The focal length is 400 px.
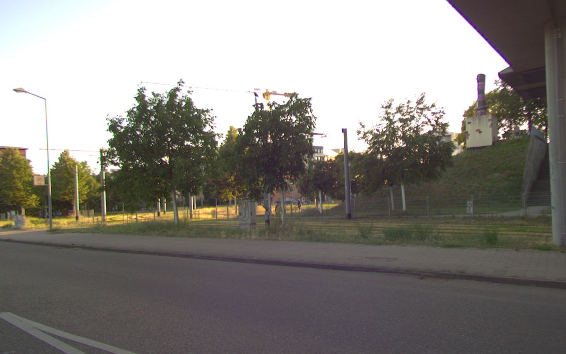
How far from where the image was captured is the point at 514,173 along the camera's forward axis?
3368 centimetres

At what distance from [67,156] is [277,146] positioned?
65.4m

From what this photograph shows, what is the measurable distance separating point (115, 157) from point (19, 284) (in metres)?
13.9

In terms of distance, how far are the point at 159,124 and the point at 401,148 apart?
52.8 feet

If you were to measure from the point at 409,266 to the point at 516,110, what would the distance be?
38.7 metres

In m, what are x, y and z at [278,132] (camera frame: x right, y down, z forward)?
(-0.16, -1.82, 16.95)

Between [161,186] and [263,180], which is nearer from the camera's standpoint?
[263,180]

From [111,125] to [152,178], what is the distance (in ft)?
10.5

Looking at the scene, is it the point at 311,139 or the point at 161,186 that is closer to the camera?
the point at 311,139

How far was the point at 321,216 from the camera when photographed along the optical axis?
33360 mm

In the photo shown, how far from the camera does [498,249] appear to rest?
34.7 feet

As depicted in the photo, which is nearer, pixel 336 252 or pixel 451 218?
pixel 336 252

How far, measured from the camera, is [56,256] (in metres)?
13.7

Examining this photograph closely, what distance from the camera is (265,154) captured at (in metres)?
16.2

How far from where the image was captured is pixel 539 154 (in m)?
37.8

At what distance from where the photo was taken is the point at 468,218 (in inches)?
889

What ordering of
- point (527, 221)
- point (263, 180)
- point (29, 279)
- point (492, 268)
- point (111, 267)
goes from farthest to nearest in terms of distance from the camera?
point (527, 221)
point (263, 180)
point (111, 267)
point (29, 279)
point (492, 268)

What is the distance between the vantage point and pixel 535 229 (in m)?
17.1

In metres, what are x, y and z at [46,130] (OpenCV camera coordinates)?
(-15.02, -2.86, 25.72)

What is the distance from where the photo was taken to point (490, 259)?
30.5ft

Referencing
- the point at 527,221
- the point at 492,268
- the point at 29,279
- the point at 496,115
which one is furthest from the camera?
the point at 496,115

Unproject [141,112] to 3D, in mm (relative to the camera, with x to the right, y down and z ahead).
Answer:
(-7372, -3261, 21106)

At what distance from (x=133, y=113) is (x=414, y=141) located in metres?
17.6
